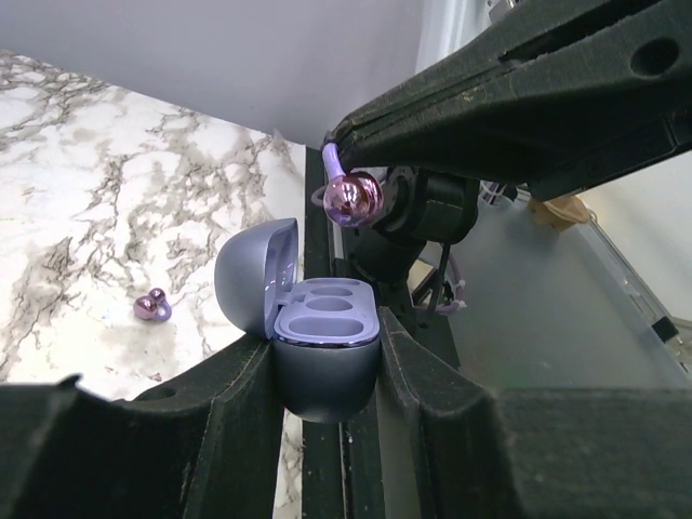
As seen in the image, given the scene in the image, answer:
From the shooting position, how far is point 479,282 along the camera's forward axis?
53.9 cm

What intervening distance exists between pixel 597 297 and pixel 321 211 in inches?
17.18

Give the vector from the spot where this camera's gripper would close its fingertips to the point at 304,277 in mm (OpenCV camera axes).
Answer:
(-39, -6, 279)

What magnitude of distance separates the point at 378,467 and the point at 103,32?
608 millimetres

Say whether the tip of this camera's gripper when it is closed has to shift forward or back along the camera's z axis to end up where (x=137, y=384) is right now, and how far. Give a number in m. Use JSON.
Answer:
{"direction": "forward", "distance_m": 0.139}

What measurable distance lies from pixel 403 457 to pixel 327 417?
0.133 feet

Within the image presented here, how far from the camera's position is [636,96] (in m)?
0.108

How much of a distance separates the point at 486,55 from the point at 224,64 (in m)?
0.561

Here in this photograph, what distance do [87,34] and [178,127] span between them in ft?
0.564

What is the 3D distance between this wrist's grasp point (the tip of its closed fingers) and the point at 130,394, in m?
0.205

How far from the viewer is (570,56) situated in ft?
0.339

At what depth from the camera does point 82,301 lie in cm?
31.7

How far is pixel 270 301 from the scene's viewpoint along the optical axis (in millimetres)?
106

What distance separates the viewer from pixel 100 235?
367 mm

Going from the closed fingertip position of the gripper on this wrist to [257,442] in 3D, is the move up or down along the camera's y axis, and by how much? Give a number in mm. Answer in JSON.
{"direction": "down", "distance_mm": 22}

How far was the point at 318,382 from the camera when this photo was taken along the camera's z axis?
0.321 ft

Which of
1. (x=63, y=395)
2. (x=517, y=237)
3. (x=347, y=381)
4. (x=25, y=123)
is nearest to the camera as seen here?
(x=63, y=395)

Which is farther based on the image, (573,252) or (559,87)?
(573,252)

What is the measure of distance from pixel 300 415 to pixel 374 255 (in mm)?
331

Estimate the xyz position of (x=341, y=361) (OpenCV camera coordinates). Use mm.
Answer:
(-2, 22, 97)

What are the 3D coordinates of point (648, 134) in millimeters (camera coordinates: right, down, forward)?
(90, -39, 126)

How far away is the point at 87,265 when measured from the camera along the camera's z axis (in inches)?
13.41

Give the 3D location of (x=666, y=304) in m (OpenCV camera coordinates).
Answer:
(0.564, 0.071, 0.743)

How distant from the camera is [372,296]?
0.434ft

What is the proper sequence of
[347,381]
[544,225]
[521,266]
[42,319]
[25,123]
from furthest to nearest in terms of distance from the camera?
1. [544,225]
2. [521,266]
3. [25,123]
4. [42,319]
5. [347,381]

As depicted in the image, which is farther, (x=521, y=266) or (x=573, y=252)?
(x=573, y=252)

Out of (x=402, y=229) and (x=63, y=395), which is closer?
(x=63, y=395)
